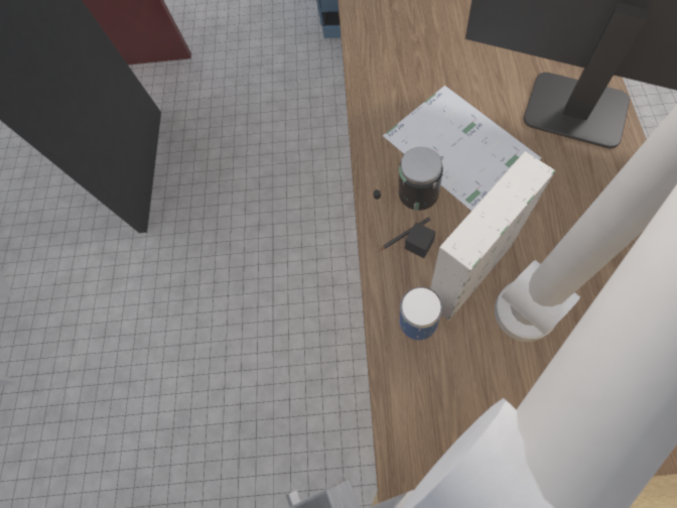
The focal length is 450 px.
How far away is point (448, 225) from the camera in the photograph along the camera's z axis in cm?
94.8

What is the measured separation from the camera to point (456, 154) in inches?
39.85

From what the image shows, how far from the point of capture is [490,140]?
1.017 m

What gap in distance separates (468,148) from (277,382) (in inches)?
42.24

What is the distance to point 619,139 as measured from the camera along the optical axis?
96.8cm

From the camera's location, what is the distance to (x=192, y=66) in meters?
2.286

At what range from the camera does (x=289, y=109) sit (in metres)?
2.117

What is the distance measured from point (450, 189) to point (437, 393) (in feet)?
1.420

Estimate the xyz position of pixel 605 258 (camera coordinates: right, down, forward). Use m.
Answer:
(0.354, 0.006, 0.573)

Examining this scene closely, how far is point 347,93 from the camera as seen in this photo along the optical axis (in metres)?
1.115

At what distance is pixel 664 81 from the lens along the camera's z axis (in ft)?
2.824

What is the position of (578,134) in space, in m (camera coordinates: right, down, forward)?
(0.544, -0.270, 0.985)

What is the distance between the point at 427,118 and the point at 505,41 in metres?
0.228

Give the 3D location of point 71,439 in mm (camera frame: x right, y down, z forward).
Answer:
(-924, 647, 1658)

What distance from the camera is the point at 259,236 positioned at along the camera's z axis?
188.0 cm

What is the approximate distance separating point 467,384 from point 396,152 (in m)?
0.530

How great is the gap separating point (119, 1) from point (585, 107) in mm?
1955

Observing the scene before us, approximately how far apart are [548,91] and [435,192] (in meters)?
0.417
